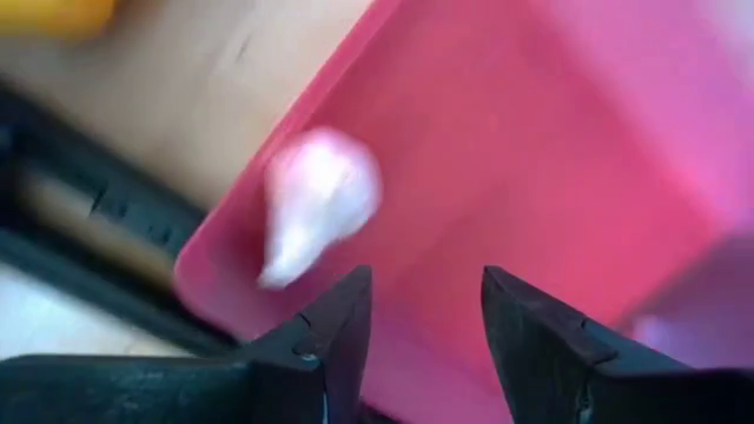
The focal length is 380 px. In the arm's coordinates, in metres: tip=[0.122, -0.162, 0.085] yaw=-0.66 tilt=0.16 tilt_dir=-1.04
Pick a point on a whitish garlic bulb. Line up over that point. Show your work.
Whitish garlic bulb: at (316, 199)
Spot straight below the gripper: (374, 182)
Error right in the image ≈ -0.028 m
Error up in the image ≈ 0.001 m
Image right, in the arm's axes = (cos(yaw), sin(yaw)) = (cos(-0.66), sin(-0.66)) = (0.790, -0.613)
Image up, in the arm's axes = (-sin(yaw), cos(yaw)) = (0.613, 0.790)
Move = error right × image right + error up × image up = -0.028 × (0.790, -0.613) + 0.001 × (0.613, 0.790) = (-0.022, 0.018) m
New position = tip + move = (0.122, -0.162) + (-0.022, 0.018) = (0.100, -0.144) m
Length of the move = √((-0.022)² + 0.018²) = 0.028 m
Lined up before the move (within 0.02 m)? 0.028 ≥ 0.02, so no
